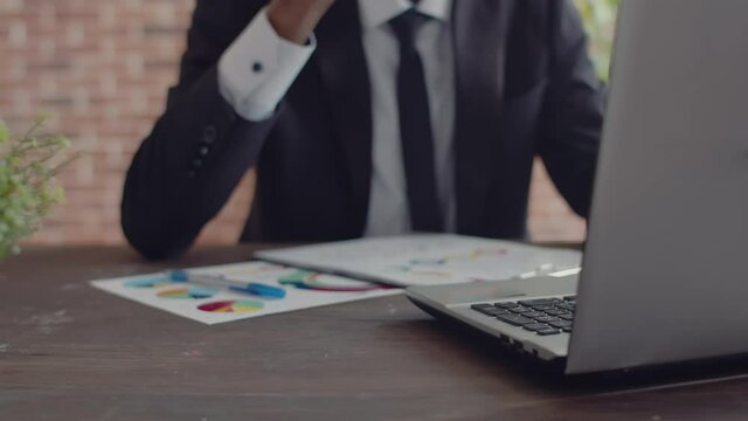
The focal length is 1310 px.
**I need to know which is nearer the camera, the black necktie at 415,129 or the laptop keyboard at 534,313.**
the laptop keyboard

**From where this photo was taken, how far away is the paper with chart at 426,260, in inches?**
47.6 in

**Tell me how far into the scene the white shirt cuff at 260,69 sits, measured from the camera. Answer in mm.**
1325 mm

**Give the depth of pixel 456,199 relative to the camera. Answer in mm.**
1581 mm

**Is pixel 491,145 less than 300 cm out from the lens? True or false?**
true

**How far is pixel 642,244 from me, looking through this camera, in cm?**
76.1 cm

